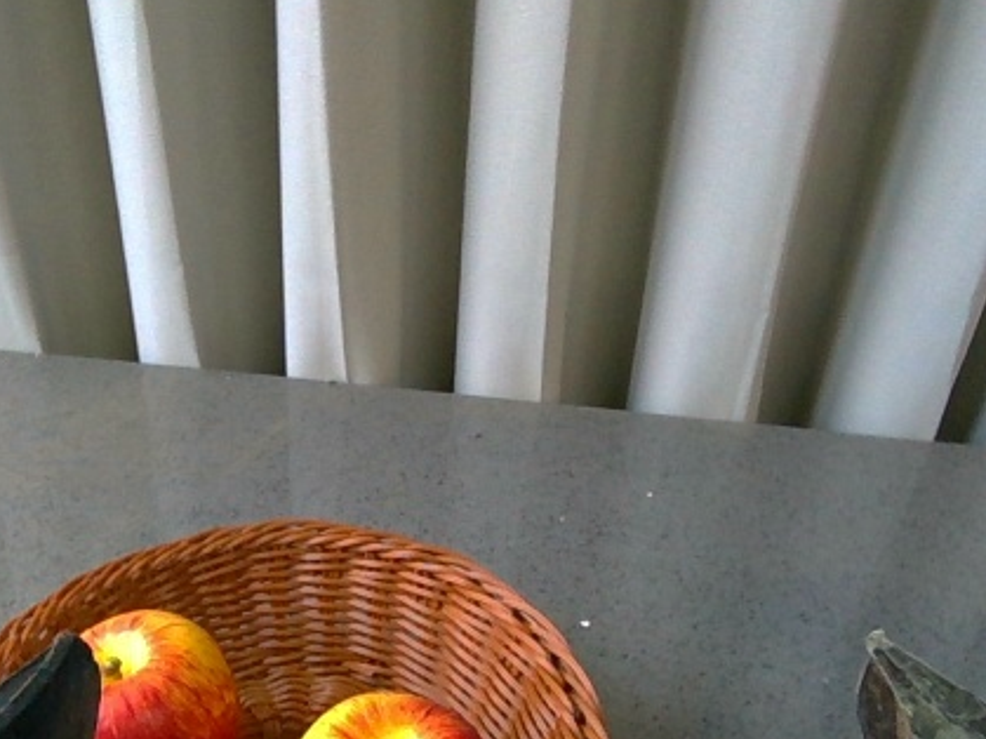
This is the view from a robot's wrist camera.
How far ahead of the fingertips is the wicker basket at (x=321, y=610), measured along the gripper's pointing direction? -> 25.4 centimetres
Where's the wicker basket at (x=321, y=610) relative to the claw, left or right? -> left
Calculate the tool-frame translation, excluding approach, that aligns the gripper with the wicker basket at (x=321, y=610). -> 3.7 centimetres to the left, 19.4 centimetres down
